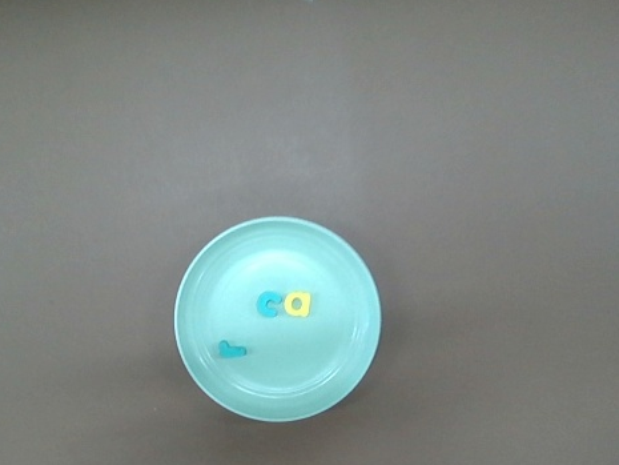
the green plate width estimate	7.7 inches
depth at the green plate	20.2 inches
